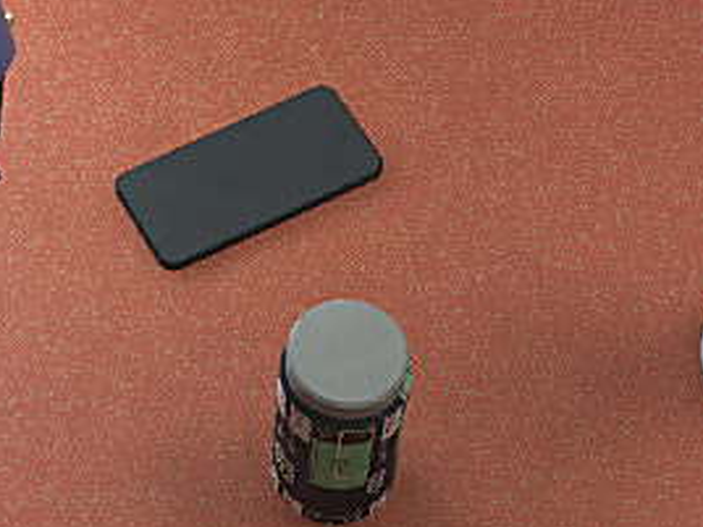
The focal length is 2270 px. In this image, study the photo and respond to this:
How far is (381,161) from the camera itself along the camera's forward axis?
51.36 inches

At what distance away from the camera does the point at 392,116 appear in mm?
1330

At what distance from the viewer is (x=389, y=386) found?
108.5 cm

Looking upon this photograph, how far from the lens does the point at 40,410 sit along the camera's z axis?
3.995 ft

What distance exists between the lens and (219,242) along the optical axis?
1269 mm

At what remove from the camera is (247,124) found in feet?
4.301

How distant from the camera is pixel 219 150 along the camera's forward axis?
1300 mm
